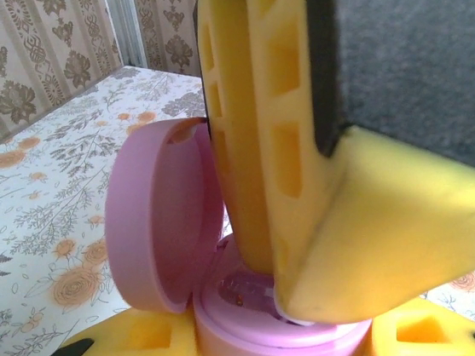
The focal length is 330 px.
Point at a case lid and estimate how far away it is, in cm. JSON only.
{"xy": [164, 198], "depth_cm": 7.3}
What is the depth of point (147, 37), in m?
0.747
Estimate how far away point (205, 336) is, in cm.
6.2
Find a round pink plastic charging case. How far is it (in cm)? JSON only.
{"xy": [167, 257], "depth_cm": 7.1}
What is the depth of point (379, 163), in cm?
2.9
